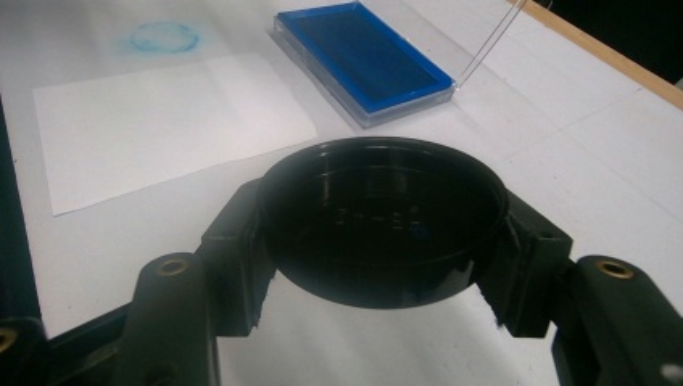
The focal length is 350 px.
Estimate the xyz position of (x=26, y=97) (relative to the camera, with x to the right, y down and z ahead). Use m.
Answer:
(-0.195, -0.060, 0.216)

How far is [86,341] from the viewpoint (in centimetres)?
6.4

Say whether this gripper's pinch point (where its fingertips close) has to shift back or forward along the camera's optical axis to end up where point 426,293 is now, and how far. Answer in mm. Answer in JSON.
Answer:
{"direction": "back", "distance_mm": 33}

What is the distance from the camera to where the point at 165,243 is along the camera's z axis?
0.567 ft

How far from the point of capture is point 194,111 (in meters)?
0.231

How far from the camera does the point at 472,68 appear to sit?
1.037ft

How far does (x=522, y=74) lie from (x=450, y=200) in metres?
0.270

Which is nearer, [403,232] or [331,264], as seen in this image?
[331,264]

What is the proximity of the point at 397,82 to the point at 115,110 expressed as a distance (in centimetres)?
19.2

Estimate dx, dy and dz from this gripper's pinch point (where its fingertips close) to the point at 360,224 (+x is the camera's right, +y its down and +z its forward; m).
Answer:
(-0.002, 0.002, 0.002)

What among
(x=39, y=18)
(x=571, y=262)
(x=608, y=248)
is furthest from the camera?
(x=39, y=18)

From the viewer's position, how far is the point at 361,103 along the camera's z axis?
0.786ft

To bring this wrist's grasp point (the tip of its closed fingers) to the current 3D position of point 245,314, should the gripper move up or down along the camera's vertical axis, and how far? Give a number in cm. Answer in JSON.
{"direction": "down", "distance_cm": 1.8}

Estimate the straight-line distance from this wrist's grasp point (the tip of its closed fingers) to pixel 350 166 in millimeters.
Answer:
30

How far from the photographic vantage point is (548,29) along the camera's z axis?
1.315 feet

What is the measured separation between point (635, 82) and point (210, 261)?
1.482ft

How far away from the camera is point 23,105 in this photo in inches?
8.33

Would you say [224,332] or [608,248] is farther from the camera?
[608,248]

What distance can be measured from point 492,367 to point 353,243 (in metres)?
0.109

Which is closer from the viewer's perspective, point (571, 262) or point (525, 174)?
point (571, 262)

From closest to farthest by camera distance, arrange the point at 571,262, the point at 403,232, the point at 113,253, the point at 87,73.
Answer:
the point at 571,262
the point at 403,232
the point at 113,253
the point at 87,73

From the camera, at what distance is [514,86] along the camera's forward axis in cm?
31.3

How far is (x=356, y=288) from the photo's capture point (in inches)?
3.04

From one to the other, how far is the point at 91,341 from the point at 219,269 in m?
0.026

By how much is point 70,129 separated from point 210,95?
0.085 meters

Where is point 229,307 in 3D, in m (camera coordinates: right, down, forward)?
(-0.024, 0.025, 0.076)

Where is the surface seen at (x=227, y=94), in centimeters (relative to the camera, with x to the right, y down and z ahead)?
(-7.9, -7.1, 24.6)
